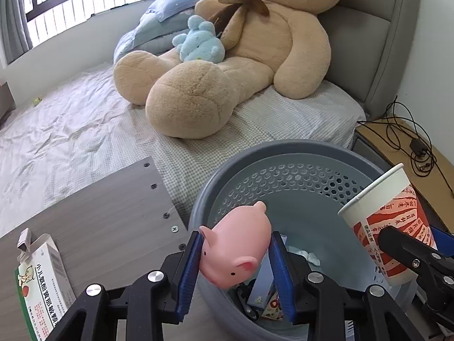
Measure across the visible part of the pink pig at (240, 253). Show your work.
Actual size ≈ 3.5 cm
Opposite edges: (222, 218), (252, 277)
Apparent size = √((252 - 222)² + (277 - 218)²) = 66 px
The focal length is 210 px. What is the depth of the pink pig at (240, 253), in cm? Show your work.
Depth = focal length × actual size / apparent size = 210 × 3.5 / 66 = 11.1 cm
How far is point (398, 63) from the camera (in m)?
0.522
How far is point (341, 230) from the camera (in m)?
0.323
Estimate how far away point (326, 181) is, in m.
0.305
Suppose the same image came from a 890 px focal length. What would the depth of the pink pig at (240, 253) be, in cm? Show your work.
Depth = focal length × actual size / apparent size = 890 × 3.5 / 66 = 47.2 cm
